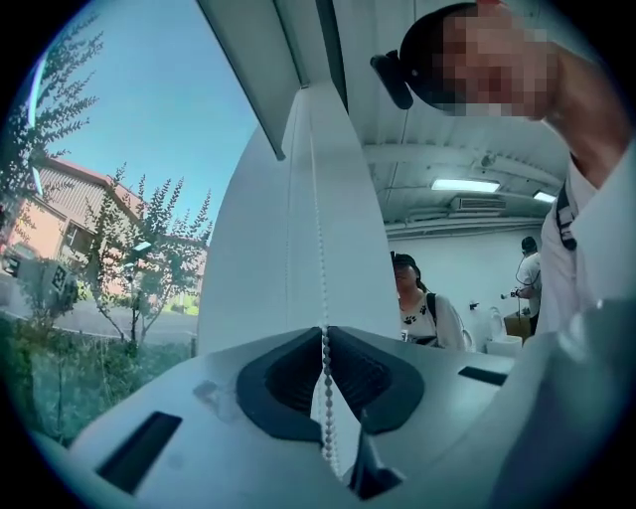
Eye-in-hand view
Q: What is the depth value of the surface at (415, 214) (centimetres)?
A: 218.5cm
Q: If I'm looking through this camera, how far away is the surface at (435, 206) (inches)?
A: 83.5in
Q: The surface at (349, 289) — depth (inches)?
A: 8.9in
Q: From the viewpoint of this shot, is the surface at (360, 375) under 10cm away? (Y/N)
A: Y
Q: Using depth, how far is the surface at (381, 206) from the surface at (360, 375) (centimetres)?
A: 248.9cm
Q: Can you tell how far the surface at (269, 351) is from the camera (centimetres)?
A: 6.5cm
